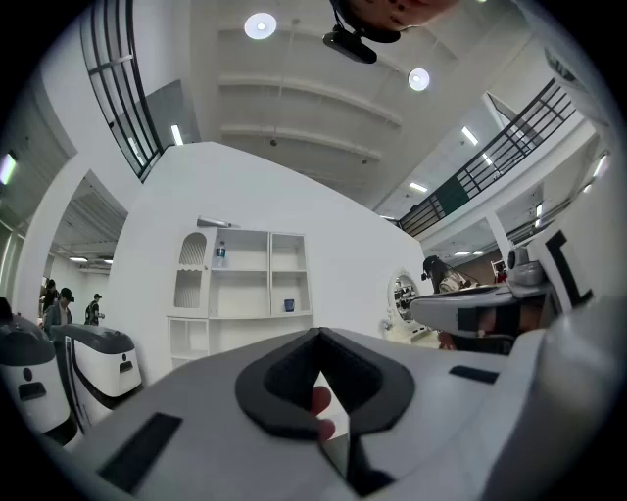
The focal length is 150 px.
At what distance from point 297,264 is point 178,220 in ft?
4.104

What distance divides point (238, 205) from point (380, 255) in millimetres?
1640

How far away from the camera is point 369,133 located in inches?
138.86

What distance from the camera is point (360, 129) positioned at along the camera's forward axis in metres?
3.456

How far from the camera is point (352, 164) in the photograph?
4.484 meters

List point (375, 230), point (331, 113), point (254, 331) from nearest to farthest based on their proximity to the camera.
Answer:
point (254, 331) → point (375, 230) → point (331, 113)

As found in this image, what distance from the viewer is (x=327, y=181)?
484.4 centimetres

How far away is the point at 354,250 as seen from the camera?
1.541 metres

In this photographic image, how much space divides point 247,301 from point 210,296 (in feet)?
1.017

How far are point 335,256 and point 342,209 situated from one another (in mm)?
647

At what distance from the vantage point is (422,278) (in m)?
1.431

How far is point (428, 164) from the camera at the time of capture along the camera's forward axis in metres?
3.575

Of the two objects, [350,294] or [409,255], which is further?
[409,255]

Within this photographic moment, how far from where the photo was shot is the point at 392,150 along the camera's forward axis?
3.831m

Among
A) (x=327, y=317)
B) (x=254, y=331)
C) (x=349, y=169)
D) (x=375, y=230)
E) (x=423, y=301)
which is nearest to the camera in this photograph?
(x=423, y=301)

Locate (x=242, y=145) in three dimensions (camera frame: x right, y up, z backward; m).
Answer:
(-2.171, 3.194, -3.643)

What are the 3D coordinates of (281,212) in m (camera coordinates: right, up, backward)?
(-0.337, 0.391, -1.471)

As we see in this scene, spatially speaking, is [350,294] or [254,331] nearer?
[254,331]

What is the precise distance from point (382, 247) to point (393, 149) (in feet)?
13.655

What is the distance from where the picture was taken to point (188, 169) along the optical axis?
1.373 metres

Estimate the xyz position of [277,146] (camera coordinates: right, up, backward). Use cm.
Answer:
(-109.7, 313.4, -381.2)

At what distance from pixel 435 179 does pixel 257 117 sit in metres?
5.997

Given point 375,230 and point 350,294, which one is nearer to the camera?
point 350,294
